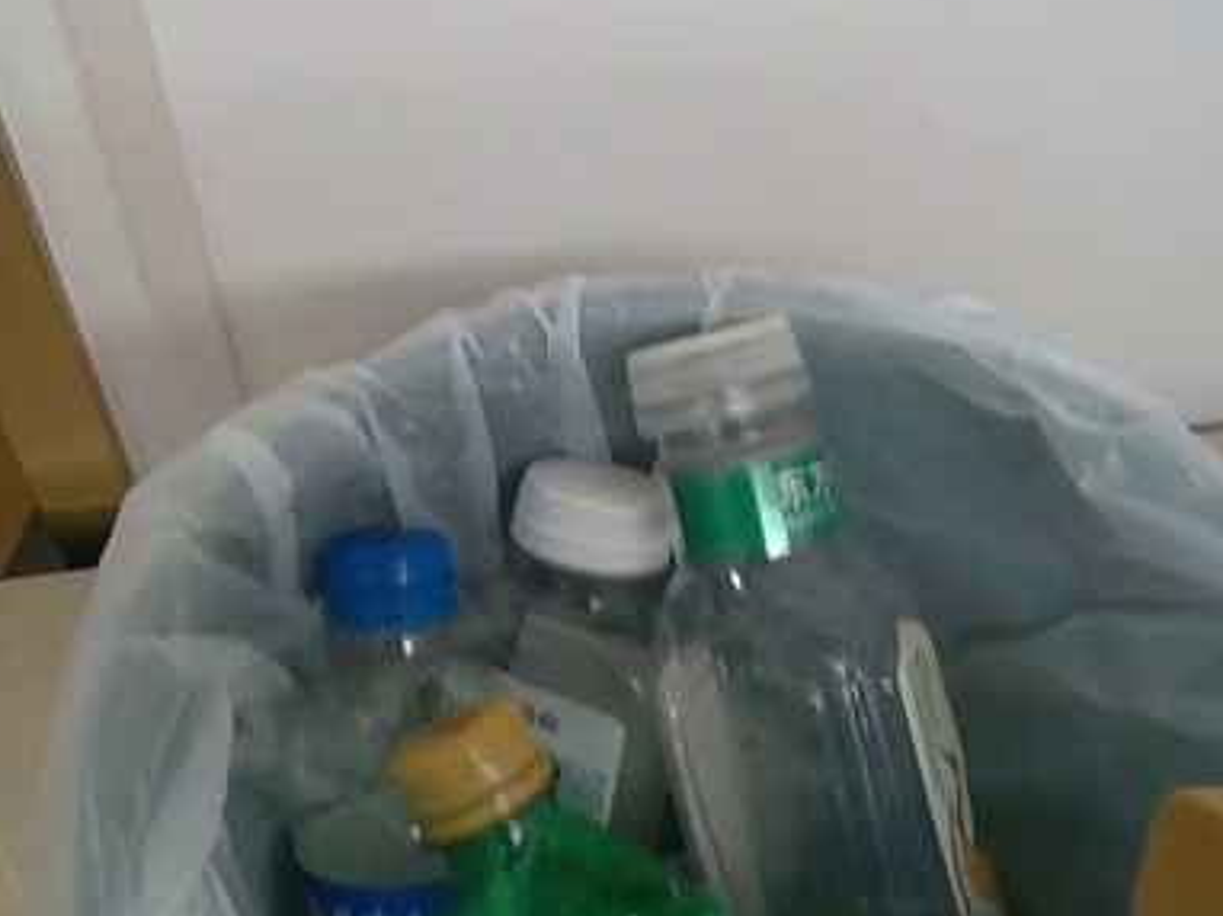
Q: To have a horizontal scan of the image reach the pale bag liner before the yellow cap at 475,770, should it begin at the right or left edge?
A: left
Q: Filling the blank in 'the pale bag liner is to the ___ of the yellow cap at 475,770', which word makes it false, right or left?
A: right
